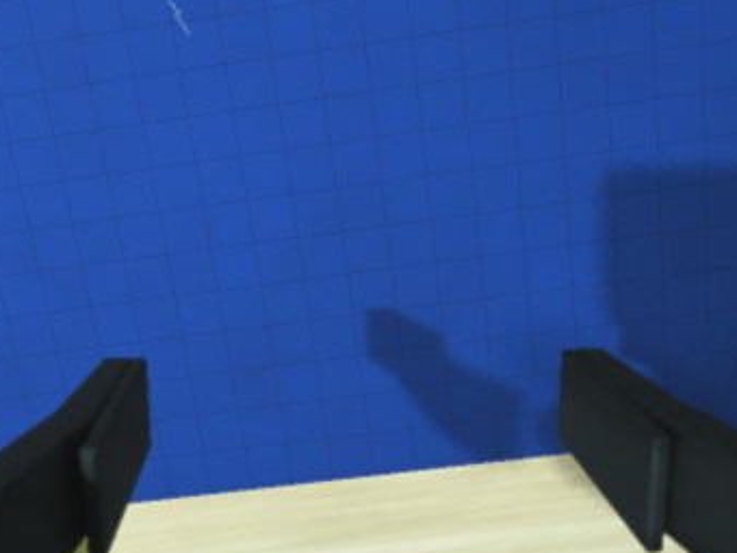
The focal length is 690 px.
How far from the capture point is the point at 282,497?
25.9 centimetres

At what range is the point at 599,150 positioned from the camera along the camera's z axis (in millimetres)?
228

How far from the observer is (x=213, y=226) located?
8.85 inches

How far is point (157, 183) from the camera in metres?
0.219

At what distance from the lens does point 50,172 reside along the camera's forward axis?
215 millimetres

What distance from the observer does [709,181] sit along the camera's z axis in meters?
0.234

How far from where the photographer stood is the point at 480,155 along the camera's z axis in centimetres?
22.5
